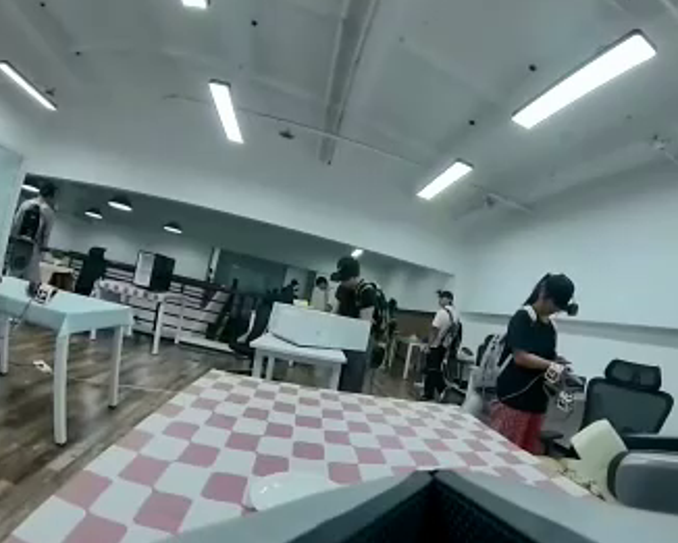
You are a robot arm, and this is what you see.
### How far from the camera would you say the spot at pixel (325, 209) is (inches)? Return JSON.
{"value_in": 199.8}

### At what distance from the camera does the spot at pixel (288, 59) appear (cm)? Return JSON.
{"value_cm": 330.6}

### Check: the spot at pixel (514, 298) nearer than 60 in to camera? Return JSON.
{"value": false}

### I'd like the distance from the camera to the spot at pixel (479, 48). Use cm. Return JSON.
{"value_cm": 225.1}

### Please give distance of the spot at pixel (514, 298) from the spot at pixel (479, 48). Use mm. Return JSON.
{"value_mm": 2900}

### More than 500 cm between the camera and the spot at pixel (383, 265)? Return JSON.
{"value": true}

